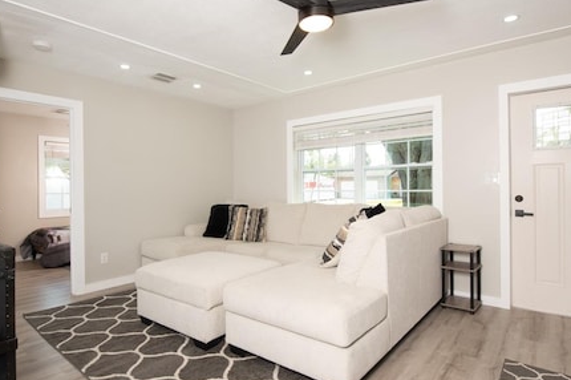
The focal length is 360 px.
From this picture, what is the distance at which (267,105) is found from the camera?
5.23 m

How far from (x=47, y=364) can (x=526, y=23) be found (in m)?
4.23

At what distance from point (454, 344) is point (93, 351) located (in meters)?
2.60

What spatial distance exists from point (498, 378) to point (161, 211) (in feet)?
12.9

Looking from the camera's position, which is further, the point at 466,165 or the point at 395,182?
the point at 395,182

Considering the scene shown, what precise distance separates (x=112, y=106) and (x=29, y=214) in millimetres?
2941

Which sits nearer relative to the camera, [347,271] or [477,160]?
[347,271]

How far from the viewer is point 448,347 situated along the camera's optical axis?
2566mm

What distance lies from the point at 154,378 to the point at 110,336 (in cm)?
82

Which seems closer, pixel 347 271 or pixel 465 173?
pixel 347 271

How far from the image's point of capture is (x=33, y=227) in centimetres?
574

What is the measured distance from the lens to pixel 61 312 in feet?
10.8

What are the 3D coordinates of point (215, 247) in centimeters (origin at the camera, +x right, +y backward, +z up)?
(-84, -425, -69)

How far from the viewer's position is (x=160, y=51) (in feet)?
10.6

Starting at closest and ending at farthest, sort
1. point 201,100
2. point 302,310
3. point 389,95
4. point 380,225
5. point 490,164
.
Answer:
point 302,310, point 380,225, point 490,164, point 389,95, point 201,100

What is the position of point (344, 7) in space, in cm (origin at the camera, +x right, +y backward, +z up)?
(33, -201, 103)

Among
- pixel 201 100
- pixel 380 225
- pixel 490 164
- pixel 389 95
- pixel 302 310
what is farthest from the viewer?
pixel 201 100

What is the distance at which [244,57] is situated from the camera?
3.45 meters

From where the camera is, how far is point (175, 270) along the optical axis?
9.33 feet

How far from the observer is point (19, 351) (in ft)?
8.30

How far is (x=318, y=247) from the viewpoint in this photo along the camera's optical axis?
3.98 m

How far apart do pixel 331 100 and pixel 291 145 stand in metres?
0.83

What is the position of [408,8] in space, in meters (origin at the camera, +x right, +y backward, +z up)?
(0.87, -2.52, 1.28)
